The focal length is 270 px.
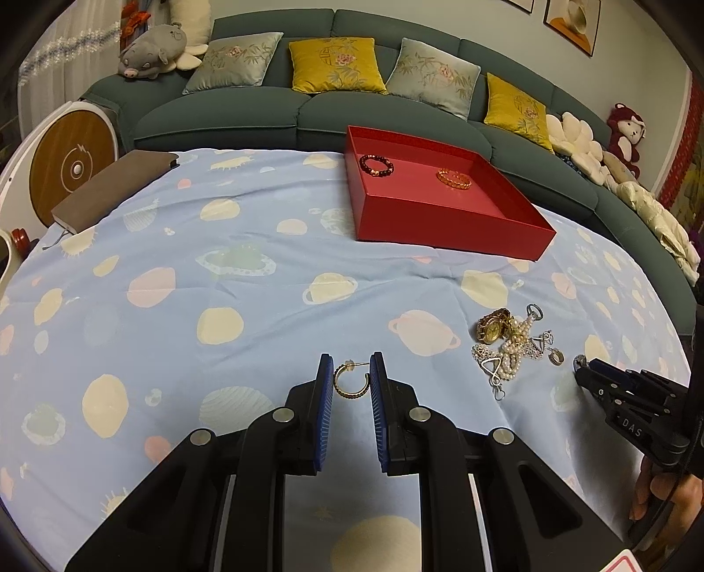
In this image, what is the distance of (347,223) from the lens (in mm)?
269

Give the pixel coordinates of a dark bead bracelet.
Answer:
[376, 164]

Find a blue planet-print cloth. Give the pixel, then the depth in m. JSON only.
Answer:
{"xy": [220, 286], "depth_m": 0.193}

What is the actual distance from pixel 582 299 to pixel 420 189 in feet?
0.891

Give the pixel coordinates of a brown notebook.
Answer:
(110, 187)

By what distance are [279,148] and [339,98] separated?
296 millimetres

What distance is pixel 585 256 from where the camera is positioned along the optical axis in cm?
34.7

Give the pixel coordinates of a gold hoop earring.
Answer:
(351, 383)

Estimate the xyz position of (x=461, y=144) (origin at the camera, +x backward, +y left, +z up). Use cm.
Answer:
(-80.3, -38.0, 53.6)

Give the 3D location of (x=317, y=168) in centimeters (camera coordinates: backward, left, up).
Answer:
(-34.6, 5.0, 17.5)

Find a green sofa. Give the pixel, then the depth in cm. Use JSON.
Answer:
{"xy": [308, 110], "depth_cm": 74.9}

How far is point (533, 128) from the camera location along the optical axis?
0.954 metres

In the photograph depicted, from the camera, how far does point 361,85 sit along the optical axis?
3.011ft

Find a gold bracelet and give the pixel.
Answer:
[453, 178]

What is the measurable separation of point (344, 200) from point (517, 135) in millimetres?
1231

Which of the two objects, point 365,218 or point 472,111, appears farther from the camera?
point 472,111

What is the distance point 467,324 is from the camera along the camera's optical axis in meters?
0.207

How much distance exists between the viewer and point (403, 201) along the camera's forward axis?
22.0 centimetres

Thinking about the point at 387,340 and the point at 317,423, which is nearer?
the point at 317,423

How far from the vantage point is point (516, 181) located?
0.852m

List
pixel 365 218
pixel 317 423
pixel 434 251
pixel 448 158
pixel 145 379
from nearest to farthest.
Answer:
pixel 317 423 < pixel 145 379 < pixel 365 218 < pixel 434 251 < pixel 448 158

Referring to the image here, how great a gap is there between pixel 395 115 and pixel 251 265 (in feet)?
2.827

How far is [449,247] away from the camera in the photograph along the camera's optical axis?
26.6 centimetres
